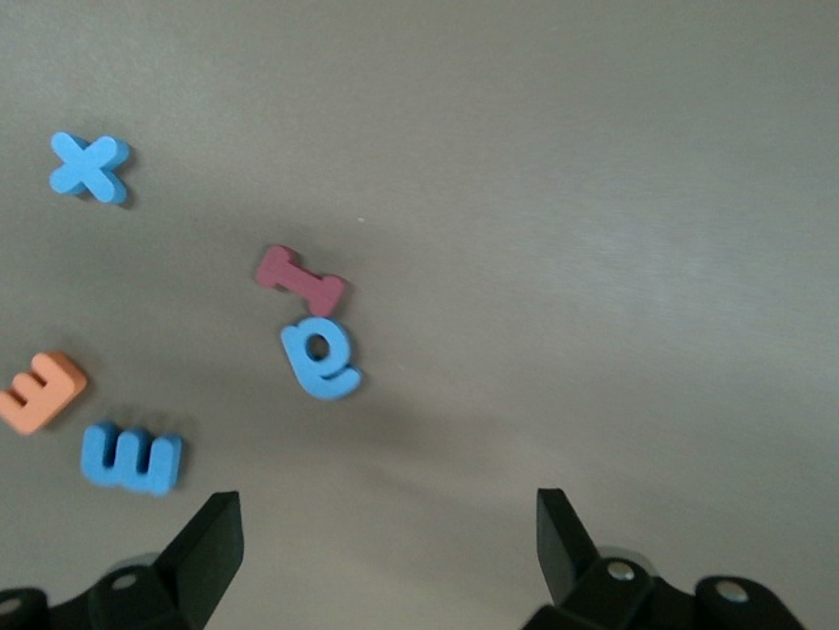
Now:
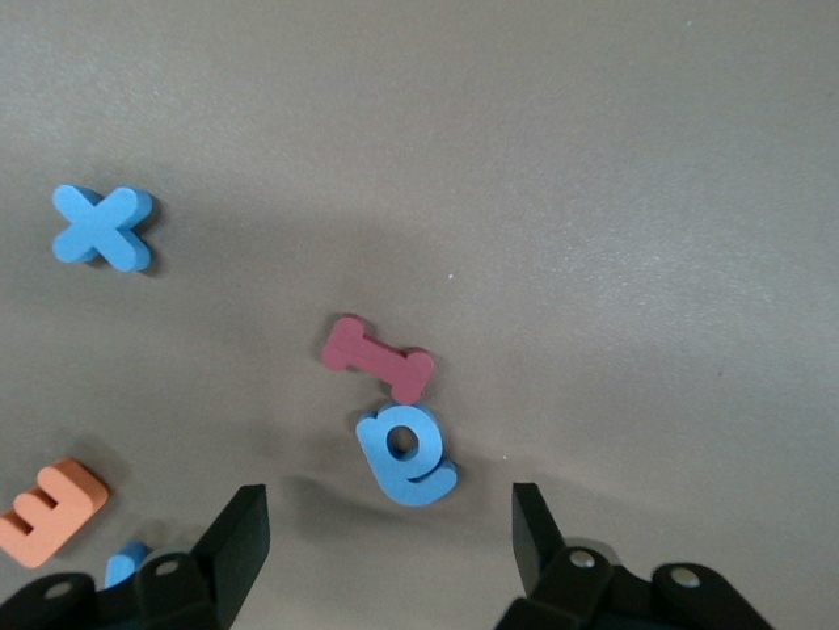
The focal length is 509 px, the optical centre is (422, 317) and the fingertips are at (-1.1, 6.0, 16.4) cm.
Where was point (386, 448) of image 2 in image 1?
[304, 350]
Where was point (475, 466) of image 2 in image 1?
[376, 372]
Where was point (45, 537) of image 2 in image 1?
[36, 409]
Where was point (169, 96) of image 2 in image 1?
[145, 67]
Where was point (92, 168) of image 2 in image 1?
[82, 121]
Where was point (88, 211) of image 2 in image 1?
[78, 154]
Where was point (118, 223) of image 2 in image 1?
[101, 164]
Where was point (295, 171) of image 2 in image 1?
[242, 131]
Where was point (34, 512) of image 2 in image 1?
[28, 389]
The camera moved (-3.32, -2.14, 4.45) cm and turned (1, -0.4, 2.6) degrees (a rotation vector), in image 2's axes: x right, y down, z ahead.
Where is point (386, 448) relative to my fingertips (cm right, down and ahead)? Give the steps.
Same point in image 1: (304, 350)
Lens distortion: small
Without the rotation = (304, 350) rotated by (-1, 0.4, -2.6) degrees = (309, 364)
Shift in y = 364 − 448 = -84 px
Pixels from centre = 364 − 317 = 47 px
Depth = (focal length × move down − pixels from centre × move ahead) / shift = (509 × (-2.14) − 47 × 4.45) / (-84) = (-1089.26 − 209.15) / (-84) = -1298.41 / (-84) = 15.5 cm
Right of the camera = (x − centre x) × depth / focal length = (386 − 422) × 15.5 / 509 = -1.1 cm
Down from the camera = (y − centre y) × depth / focal length = (448 − 317) × 15.5 / 509 = 4.0 cm
Offset = (right, down, depth) − fingertips = (-1.1, 4.0, 15.5) − (-1.1, 6.0, 16.4) = (0.0, -2.0, -0.9) cm
Would closing now pinch that exact spot? no
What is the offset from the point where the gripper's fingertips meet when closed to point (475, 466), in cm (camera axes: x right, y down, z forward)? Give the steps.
Same point in image 1: (376, 372)
Lens distortion: small
Without the rotation = (376, 372) rotated by (-1, 0.4, -2.6) degrees = (382, 383)
Shift in x = 382 − 475 = -93 px
Pixels from centre = 382 − 422 = -40 px
Depth = (focal length × move right − pixels from centre × move ahead) / shift = (509 × (-3.32) − (-40) × 4.45) / (-93) = (-1689.88 − (-178)) / (-93) = -1511.88 / (-93) = 16.3 cm
Right of the camera = (x − centre x) × depth / focal length = (475 − 422) × 16.3 / 509 = 1.7 cm
Down from the camera = (y − centre y) × depth / focal length = (466 − 317) × 16.3 / 509 = 4.8 cm
Offset = (right, down, depth) − fingertips = (1.7, 4.8, 16.3) − (-1.1, 6.0, 16.4) = (2.8, -1.2, -0.1) cm
Would closing now pinch that exact spot? maybe
